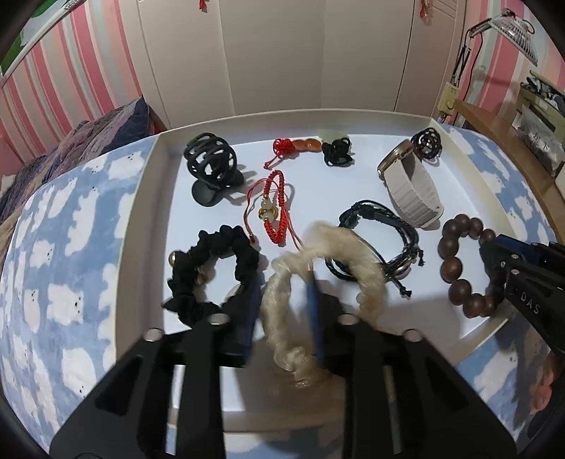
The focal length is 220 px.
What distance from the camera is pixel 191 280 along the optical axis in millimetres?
129

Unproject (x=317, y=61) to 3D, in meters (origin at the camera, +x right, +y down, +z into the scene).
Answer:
(0.148, -0.693, 0.721)

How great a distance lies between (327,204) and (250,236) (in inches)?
2.61

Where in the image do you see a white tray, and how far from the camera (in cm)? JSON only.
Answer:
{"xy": [141, 219], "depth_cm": 14.2}

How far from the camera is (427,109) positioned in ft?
2.989

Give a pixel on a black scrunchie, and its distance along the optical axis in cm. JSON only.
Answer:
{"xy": [211, 272], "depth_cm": 14.4}

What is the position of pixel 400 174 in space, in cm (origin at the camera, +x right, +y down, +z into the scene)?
(9.2, -4.0, 14.9)

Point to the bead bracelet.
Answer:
(455, 261)

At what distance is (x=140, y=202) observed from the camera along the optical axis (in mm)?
145

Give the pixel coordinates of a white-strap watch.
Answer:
(413, 184)

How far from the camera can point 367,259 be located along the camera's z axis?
11.1cm

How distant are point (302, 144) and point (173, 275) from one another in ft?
0.536

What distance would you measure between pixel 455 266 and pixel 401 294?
0.050 m

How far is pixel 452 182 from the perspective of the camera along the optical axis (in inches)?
7.67

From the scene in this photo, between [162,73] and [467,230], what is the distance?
104.6 centimetres

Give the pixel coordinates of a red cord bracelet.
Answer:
[273,211]

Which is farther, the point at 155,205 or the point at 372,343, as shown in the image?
the point at 155,205

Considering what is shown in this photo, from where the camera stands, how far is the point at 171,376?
59 millimetres

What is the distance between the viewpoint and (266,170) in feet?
0.641

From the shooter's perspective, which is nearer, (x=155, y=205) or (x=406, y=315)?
(x=406, y=315)

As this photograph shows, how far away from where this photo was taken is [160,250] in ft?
0.496

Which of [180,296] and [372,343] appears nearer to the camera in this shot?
[372,343]

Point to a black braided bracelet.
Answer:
(381,240)
